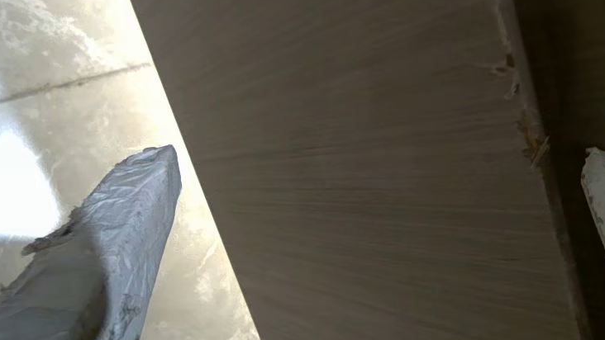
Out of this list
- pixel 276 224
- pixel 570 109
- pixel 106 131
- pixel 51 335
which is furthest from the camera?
pixel 106 131

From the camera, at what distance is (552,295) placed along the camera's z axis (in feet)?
0.50

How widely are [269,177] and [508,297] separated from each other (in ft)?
0.45

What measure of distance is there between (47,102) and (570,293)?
485mm

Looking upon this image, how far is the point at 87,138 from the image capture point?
1.718 feet

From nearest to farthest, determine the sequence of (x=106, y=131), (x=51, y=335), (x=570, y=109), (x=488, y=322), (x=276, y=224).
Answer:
1. (x=51, y=335)
2. (x=570, y=109)
3. (x=488, y=322)
4. (x=276, y=224)
5. (x=106, y=131)

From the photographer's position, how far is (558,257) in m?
0.15

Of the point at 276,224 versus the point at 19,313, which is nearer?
the point at 19,313

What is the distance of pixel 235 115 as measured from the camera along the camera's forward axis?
27.6 cm

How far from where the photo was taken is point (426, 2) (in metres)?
0.15

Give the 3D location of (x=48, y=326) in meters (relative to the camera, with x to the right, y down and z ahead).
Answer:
(-0.035, 0.021, 0.074)

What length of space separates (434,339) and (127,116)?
0.42 meters

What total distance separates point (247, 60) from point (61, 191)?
335mm

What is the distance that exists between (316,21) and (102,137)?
38.7 cm

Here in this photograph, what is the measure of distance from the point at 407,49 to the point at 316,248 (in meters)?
0.12

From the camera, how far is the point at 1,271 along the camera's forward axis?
1.581ft

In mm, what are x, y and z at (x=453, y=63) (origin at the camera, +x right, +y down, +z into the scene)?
(44, -31, 153)

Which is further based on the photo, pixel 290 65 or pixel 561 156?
pixel 290 65

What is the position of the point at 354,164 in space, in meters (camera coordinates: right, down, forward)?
(0.020, -0.002, 0.209)

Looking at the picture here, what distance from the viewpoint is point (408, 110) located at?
17.5cm

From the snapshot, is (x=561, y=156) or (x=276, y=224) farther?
(x=276, y=224)

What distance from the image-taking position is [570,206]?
0.14 meters

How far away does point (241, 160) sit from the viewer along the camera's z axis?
289 millimetres
